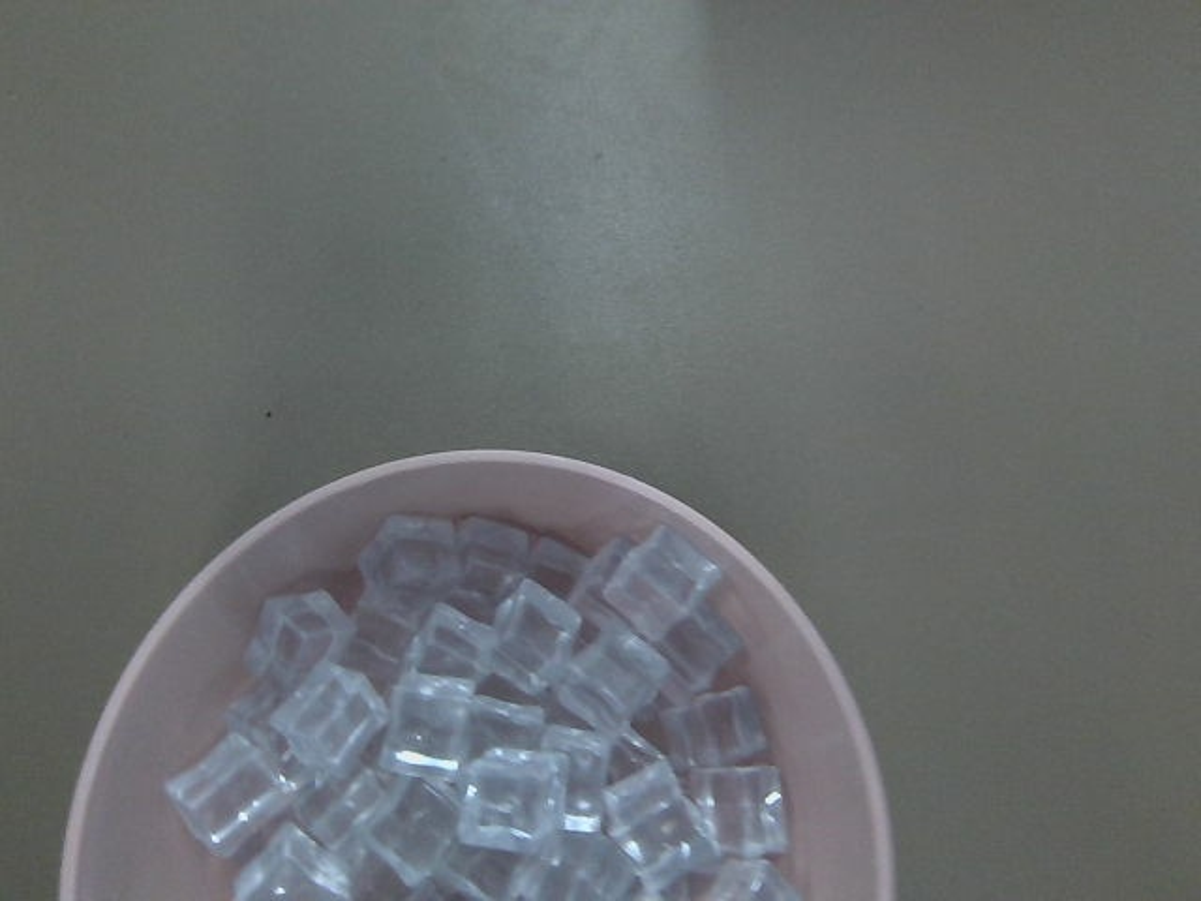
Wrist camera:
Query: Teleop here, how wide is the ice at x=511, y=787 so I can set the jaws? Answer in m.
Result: about 0.027 m
